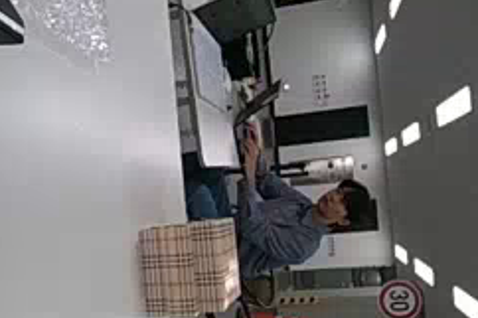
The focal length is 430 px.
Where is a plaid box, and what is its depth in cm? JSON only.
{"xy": [188, 251], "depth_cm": 47.6}
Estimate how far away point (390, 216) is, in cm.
1006.2
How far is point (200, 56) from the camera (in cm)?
128.7
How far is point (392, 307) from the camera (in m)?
4.62
